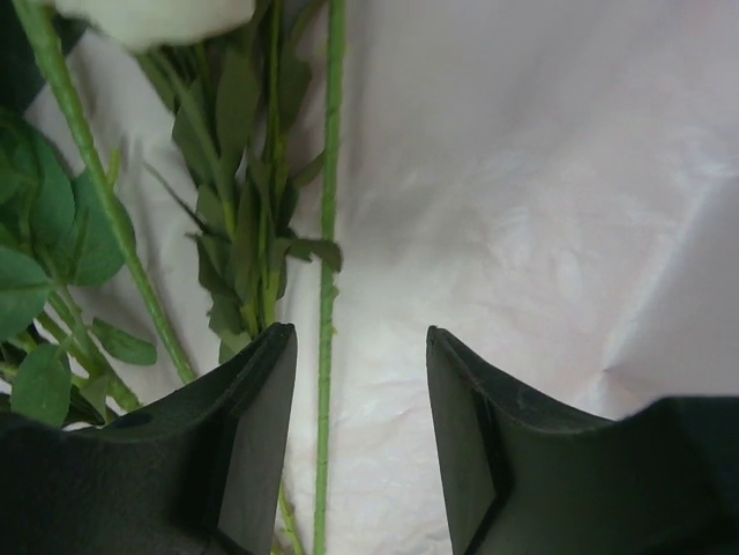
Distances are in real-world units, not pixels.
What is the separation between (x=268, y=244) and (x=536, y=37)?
0.11 metres

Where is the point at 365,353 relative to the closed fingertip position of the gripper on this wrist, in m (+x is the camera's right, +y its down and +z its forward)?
(0.001, 0.014, 0.049)

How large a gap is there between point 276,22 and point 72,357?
148 millimetres

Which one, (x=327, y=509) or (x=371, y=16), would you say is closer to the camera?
(x=371, y=16)

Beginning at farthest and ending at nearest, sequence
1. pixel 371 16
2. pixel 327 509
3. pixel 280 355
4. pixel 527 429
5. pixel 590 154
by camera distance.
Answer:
pixel 327 509 → pixel 590 154 → pixel 371 16 → pixel 280 355 → pixel 527 429

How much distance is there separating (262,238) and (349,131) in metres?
0.05

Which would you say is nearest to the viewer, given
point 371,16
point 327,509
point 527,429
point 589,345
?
point 527,429

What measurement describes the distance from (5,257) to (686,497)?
7.41 inches

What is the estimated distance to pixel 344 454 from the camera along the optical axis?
0.23 m

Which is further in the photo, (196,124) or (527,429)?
(196,124)

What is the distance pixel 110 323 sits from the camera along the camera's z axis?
18.7 centimetres

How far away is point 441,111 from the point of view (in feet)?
0.51

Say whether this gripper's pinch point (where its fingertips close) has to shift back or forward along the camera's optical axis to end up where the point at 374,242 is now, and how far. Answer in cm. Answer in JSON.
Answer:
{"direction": "forward", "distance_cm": 2.6}

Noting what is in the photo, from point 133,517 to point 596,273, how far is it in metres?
0.18

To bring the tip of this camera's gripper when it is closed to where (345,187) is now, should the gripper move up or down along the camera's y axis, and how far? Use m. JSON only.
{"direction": "up", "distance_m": 0.052}

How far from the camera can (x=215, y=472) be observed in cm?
7.1

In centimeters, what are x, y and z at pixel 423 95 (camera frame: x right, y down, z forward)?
(1.8, -6.2, 15.3)

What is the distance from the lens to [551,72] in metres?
0.15

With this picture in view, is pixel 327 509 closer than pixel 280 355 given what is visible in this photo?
No

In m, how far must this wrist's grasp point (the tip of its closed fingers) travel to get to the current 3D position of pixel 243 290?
0.04

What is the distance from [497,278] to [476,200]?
0.113 feet

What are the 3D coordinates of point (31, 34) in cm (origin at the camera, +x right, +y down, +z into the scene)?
(-10.0, -7.3, 13.3)

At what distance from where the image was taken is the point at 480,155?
0.16 metres

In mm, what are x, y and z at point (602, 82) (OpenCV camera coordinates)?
(79, -67, 153)

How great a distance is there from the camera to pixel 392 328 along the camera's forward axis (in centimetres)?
19.3

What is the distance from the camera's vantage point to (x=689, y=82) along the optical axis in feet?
0.50

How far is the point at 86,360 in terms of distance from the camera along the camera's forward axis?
178 mm
